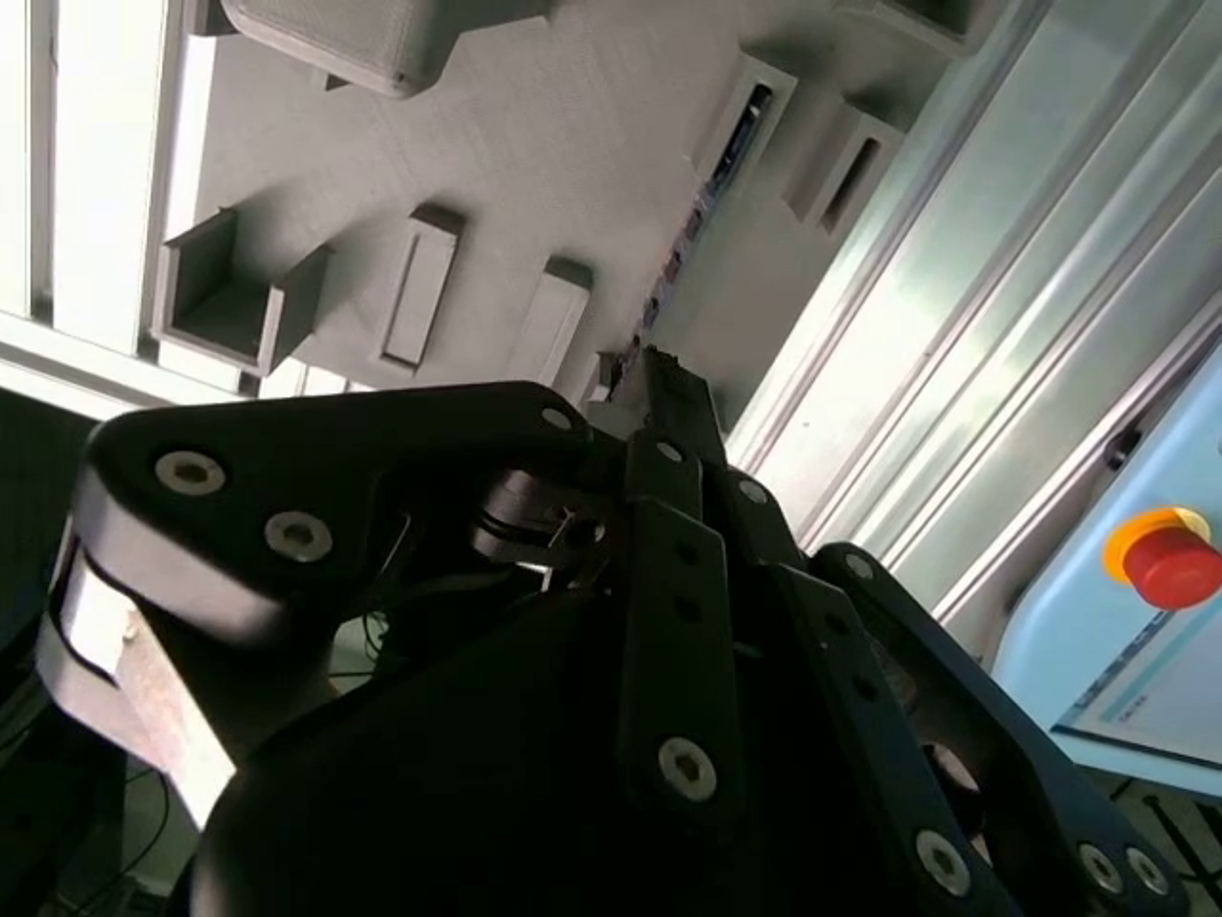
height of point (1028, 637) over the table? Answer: Roughly 3.4 centimetres.
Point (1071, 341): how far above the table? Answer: Roughly 0.0 centimetres.
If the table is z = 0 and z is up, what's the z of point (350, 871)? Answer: Roughly 22.8 centimetres.
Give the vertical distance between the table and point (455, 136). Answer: Roughly 0.0 centimetres.
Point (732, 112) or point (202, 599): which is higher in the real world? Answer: Point (202, 599).
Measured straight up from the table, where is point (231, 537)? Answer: Roughly 20.2 centimetres.
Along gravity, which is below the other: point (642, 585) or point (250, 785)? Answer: Point (642, 585).
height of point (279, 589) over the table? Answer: Roughly 20.6 centimetres.
